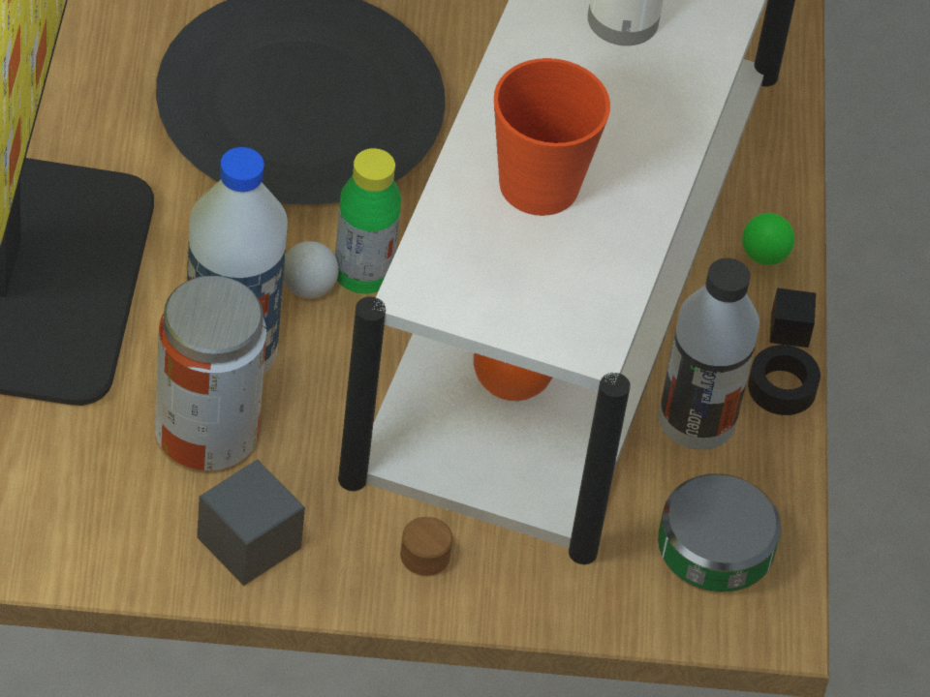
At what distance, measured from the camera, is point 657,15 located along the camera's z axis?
9.312 ft

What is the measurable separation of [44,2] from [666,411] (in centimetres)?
53.9

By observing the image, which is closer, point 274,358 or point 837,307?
point 274,358

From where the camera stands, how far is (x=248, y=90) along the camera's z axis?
10.007 feet

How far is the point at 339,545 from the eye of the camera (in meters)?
2.80

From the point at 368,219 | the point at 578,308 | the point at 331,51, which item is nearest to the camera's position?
the point at 578,308

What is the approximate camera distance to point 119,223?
2.95m

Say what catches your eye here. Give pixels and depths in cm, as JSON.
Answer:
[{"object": "can", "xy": [719, 532], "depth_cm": 279.0}]

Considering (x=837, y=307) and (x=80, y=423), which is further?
(x=837, y=307)

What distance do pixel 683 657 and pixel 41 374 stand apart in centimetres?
51.1

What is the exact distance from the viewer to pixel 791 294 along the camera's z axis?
2.94m

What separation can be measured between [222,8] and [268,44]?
0.05 meters

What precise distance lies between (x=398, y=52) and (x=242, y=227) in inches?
14.56

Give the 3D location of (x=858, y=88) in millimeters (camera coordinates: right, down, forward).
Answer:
(408, -269, 4067)

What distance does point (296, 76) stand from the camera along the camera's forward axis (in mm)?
3063

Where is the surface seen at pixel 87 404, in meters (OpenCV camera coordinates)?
(-0.274, 0.040, 2.853)

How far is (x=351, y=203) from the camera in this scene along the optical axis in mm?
2873

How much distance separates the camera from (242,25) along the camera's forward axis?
121.35 inches
